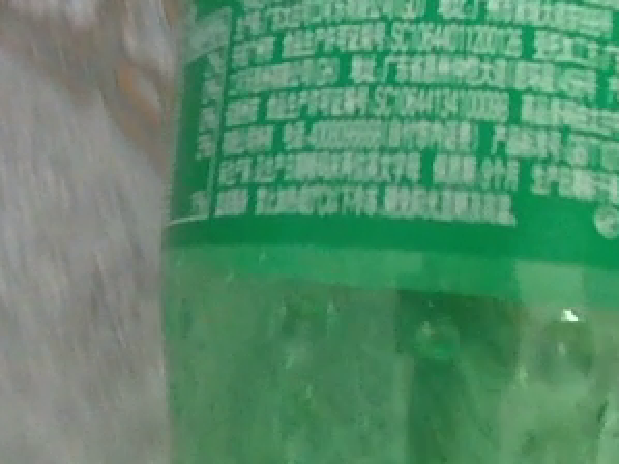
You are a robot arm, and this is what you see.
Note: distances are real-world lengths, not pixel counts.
* **d(the spot at pixel (x=228, y=386), the spot at pixel (x=497, y=394)):** 2 cm.
* **the green Sprite bottle seen at (x=464, y=160) camera distance:** 6 cm.
* **depth at the spot at pixel (x=497, y=394):** 6 cm.
* **the spot at pixel (x=547, y=322) depth estimate:** 6 cm.
* **the spot at pixel (x=452, y=92) depth from viewpoint:** 6 cm.
* **deeper of the spot at pixel (x=263, y=301) and the spot at pixel (x=94, y=214):** The spot at pixel (x=94, y=214).
* **depth to the spot at pixel (x=228, y=386):** 7 cm.
* **measured depth of the spot at pixel (x=69, y=299):** 12 cm.
